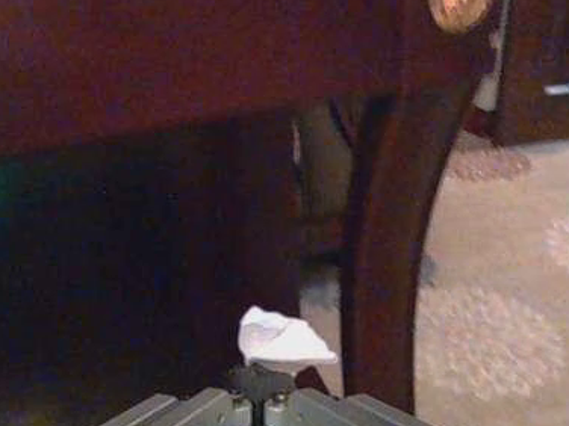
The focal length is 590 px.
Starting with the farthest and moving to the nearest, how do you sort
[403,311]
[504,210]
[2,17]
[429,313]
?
1. [504,210]
2. [429,313]
3. [403,311]
4. [2,17]

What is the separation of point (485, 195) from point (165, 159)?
1200mm

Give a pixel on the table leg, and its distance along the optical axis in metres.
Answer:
(386, 227), 0.493 metres

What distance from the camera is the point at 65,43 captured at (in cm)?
31.7

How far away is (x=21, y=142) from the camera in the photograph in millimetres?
327

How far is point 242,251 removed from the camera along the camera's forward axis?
867 millimetres

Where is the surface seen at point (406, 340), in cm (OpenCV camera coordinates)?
(11.3, 12.0, 56.2)

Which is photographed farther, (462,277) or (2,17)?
(462,277)

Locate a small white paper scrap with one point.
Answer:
(285,337)

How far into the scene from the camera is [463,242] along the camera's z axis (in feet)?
4.939

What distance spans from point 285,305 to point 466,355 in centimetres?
40.5

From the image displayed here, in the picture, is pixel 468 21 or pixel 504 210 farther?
pixel 504 210

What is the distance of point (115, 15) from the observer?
32.0 centimetres

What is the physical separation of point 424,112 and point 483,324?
2.932ft

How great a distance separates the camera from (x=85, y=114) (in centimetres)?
33.6

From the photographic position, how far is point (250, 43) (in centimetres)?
35.3

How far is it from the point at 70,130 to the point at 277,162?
523 millimetres

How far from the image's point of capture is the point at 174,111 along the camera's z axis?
0.355 meters

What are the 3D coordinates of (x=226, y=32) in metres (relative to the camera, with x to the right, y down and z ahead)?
(-0.034, -0.104, 0.345)
